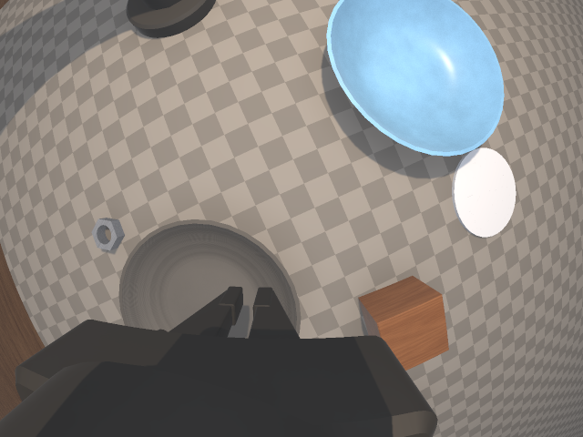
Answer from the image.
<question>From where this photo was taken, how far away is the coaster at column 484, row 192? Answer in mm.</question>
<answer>219</answer>
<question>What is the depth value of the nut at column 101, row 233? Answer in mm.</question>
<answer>209</answer>
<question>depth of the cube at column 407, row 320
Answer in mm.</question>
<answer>175</answer>
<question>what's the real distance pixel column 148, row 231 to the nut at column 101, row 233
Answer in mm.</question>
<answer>49</answer>
